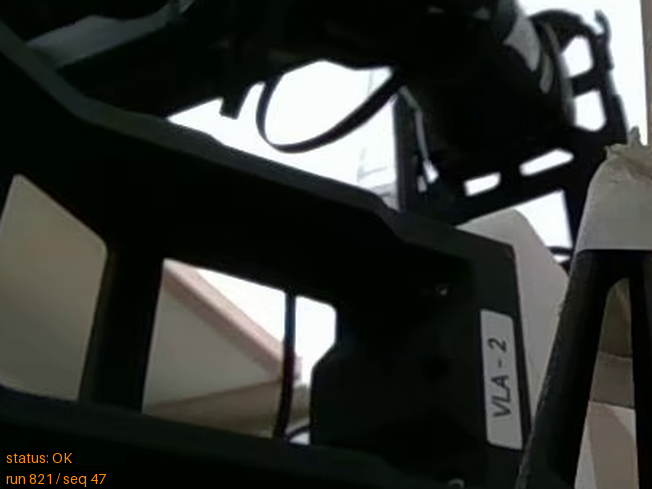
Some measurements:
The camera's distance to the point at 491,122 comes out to 24.8 inches.
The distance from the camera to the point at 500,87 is 24.2 inches.
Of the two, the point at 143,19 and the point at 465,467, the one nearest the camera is the point at 465,467.
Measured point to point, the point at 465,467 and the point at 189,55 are 14.2 inches apart.
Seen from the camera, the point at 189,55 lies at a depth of 23.0 inches.
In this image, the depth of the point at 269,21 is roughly 22.0 inches.
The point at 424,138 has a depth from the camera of 26.0 inches.
